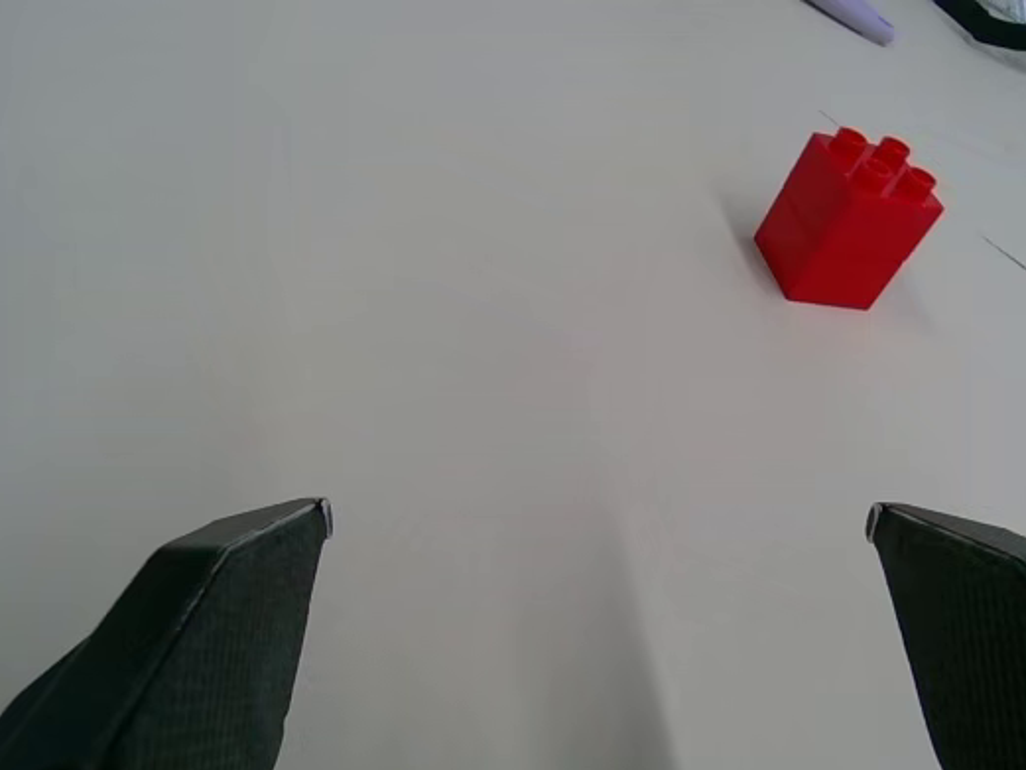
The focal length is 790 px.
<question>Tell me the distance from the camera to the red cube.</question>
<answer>Approx. 218 mm</answer>
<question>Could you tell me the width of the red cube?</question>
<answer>Approx. 43 mm</answer>
